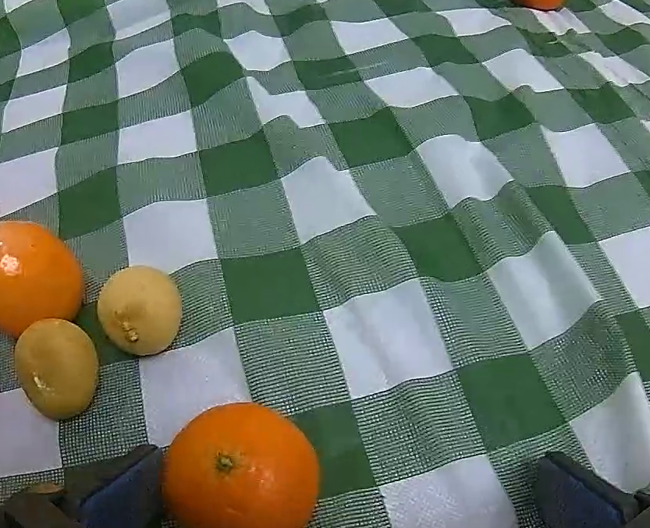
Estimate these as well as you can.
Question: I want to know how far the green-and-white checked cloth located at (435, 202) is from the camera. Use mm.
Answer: 204mm from the camera.

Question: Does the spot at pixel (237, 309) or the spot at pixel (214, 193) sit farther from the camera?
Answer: Farther: the spot at pixel (214, 193)

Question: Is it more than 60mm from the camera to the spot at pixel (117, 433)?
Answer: yep

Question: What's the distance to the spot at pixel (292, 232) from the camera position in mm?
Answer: It's roughly 197mm from the lens.

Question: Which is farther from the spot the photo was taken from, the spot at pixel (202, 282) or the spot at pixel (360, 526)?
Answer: The spot at pixel (202, 282) is the farther one.

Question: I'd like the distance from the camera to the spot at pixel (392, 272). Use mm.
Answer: Roughly 186mm.

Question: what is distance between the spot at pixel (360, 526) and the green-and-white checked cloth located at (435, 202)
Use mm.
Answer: Just about 115mm.

